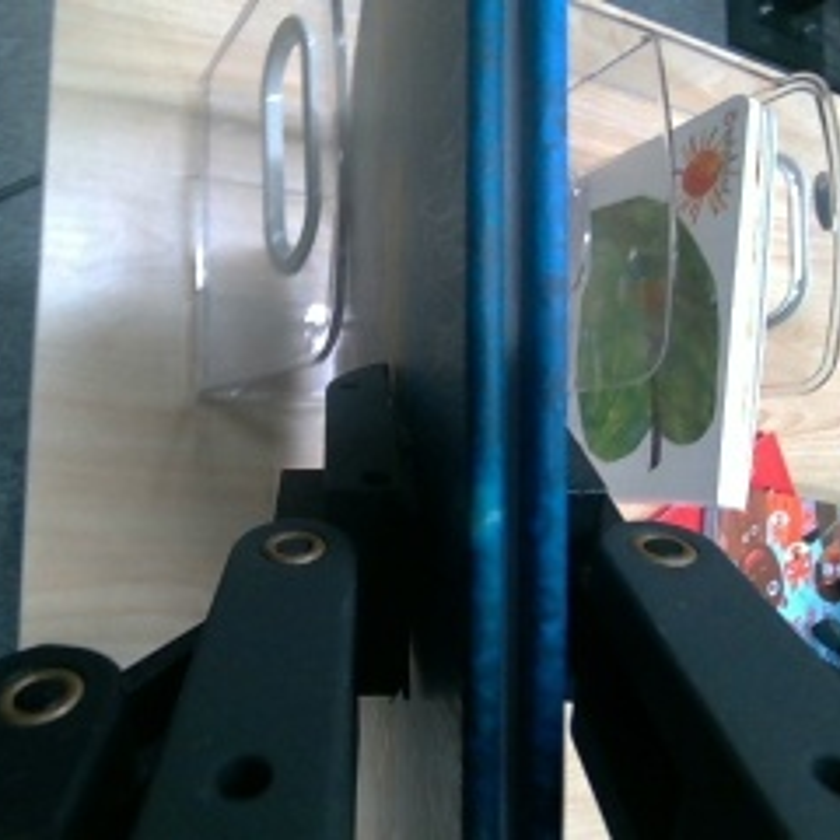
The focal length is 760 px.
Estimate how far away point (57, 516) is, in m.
0.32
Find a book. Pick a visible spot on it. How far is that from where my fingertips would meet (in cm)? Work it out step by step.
Where the fingertips would meet: pixel (421, 433), depth ≈ 11.2 cm
Book: pixel (666, 323), depth ≈ 31.3 cm
Ahead = object depth − fingertip depth = 31.3 − 11.2 = 20.1 cm
Right of the fingertips ≈ 12.0 cm
Down from the fingertips ≈ -4.2 cm
Total distance = √(ahead² + right² + down²) = √(20.1² + 12.0² + (-4.2)²) = 23.8 cm
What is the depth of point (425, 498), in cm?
8.6
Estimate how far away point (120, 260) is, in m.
0.33
